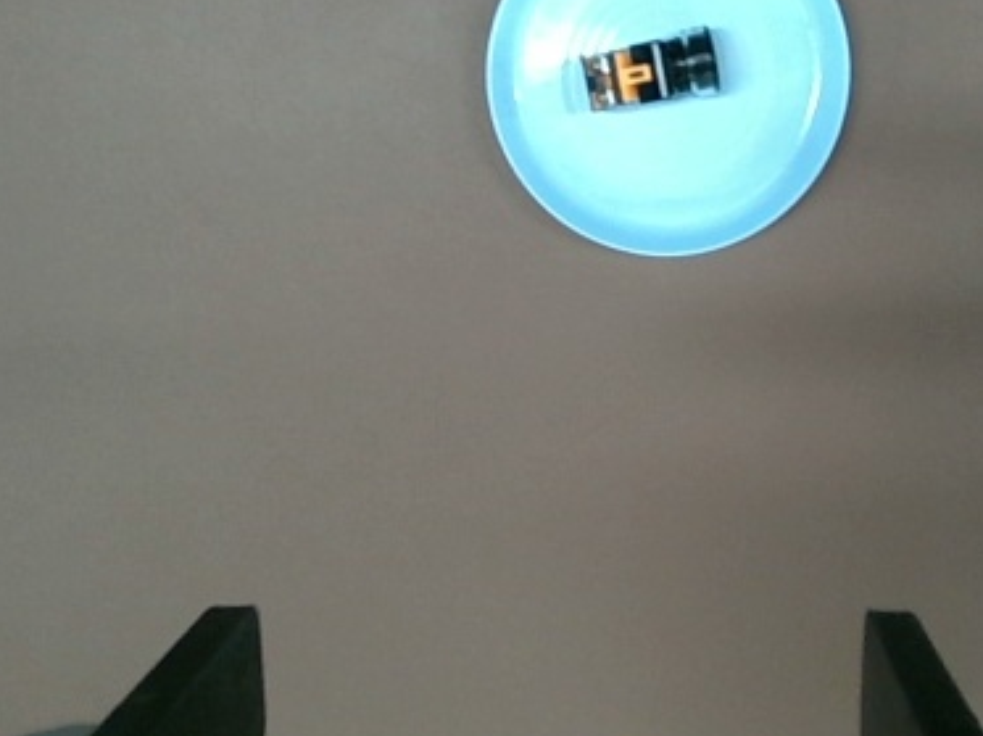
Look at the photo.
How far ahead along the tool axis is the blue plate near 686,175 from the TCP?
390 millimetres

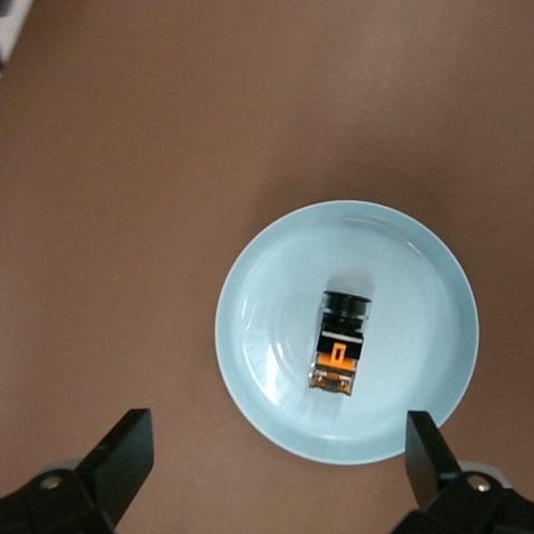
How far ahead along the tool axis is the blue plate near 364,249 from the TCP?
157 millimetres

